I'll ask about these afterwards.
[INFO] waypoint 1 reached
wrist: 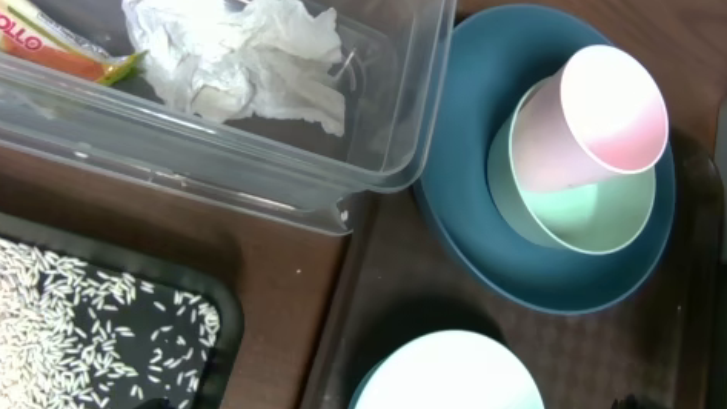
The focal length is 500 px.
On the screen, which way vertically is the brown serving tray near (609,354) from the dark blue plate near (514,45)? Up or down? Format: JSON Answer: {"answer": "down"}
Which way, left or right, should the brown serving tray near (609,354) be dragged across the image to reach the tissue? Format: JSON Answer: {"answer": "left"}
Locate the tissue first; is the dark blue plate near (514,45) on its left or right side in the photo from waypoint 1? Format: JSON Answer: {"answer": "right"}
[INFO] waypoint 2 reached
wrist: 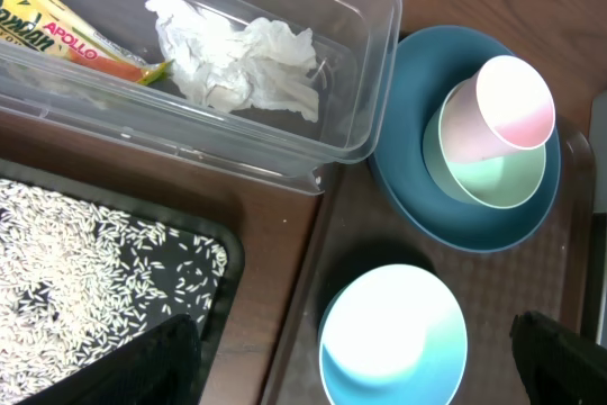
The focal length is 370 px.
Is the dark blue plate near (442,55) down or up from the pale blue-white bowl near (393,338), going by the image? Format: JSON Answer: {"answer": "up"}
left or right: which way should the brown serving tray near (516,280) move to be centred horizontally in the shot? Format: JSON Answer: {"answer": "left"}
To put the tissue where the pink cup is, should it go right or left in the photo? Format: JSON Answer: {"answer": "right"}
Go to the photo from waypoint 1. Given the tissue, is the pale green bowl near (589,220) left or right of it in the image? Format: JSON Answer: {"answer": "right"}
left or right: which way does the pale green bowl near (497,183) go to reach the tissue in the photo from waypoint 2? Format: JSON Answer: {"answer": "left"}
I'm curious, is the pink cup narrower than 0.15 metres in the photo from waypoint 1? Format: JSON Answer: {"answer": true}
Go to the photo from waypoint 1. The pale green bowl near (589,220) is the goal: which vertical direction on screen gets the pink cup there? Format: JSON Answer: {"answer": "down"}
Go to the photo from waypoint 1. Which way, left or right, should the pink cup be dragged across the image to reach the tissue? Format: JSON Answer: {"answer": "left"}
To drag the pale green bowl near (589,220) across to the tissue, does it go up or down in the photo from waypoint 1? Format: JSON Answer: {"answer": "up"}
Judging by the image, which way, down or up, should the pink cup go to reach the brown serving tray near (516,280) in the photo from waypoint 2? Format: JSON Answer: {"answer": "down"}
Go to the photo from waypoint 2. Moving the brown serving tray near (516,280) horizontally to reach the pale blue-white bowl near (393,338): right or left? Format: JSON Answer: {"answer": "left"}
